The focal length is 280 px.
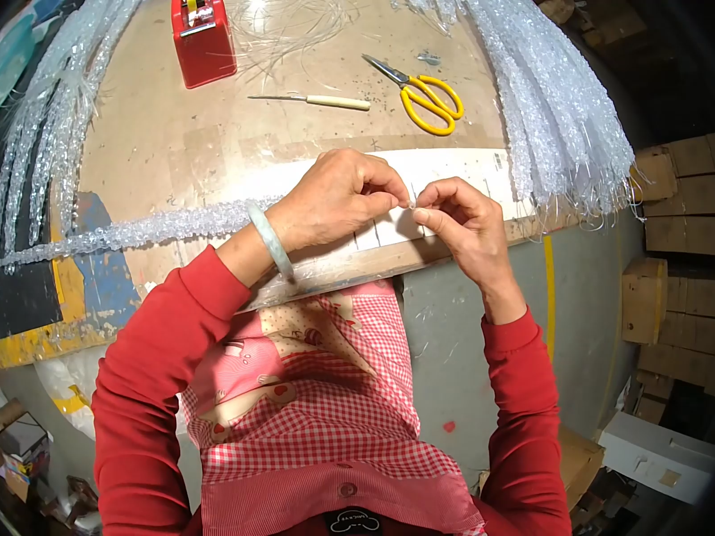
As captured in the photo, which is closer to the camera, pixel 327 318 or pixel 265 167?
pixel 265 167

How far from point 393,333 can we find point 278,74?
0.476 metres

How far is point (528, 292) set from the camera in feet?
3.960

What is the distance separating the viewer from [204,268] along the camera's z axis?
0.612ft

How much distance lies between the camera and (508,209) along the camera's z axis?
37.1 centimetres

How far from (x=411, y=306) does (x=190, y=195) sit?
36.94 inches

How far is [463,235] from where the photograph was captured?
24.4 cm

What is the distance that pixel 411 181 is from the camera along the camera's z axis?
0.333 meters

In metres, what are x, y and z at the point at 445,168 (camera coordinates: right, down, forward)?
(0.119, -0.134, 0.342)

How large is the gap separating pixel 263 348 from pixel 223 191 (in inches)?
8.41

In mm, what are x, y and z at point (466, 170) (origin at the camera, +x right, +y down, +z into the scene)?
(156, -138, 351)

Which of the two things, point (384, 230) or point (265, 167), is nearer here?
point (265, 167)

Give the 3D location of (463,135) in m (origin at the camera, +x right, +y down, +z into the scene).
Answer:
(0.158, -0.195, 0.352)

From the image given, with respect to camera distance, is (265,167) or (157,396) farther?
(265,167)

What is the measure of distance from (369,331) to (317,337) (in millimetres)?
104

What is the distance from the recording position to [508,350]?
27.2 cm

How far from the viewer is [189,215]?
0.230 metres

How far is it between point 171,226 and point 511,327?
377 mm

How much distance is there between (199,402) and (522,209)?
609 millimetres

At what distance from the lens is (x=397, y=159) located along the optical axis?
1.068 ft

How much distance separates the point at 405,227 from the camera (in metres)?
0.324

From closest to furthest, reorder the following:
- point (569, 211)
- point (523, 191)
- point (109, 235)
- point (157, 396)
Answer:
point (157, 396), point (109, 235), point (523, 191), point (569, 211)

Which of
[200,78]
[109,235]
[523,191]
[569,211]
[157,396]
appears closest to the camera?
[157,396]
